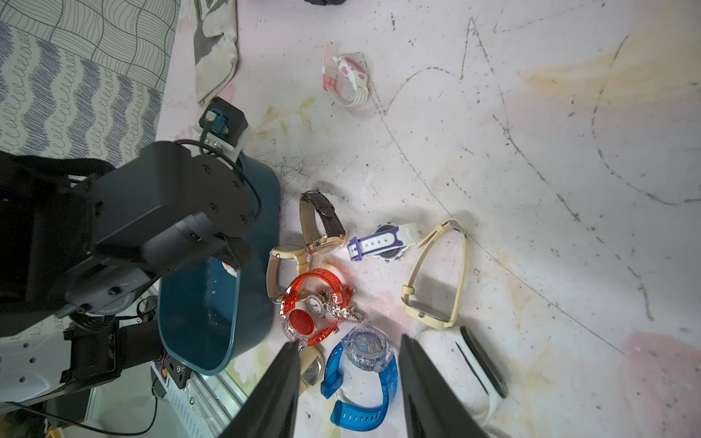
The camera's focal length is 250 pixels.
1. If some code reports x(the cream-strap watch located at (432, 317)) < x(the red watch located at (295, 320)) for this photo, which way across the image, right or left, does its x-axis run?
left
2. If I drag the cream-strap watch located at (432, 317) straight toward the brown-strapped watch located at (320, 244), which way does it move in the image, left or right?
left
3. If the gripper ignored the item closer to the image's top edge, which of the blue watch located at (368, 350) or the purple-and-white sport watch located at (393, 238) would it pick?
the blue watch
